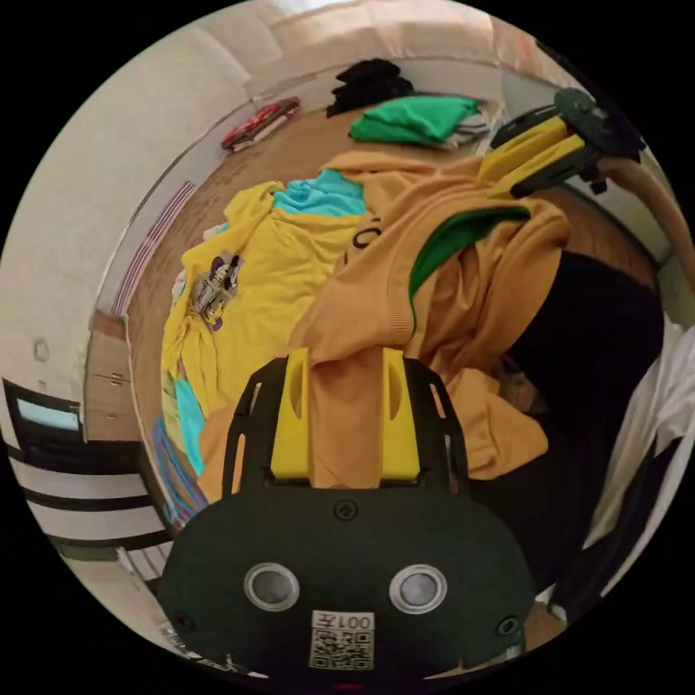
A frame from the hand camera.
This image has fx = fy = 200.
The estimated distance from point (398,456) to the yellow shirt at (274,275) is 40.0 centimetres.
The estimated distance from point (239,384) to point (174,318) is 29.2 centimetres.
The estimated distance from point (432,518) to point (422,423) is 3.9 centimetres.
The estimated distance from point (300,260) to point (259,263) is 9.1 centimetres.
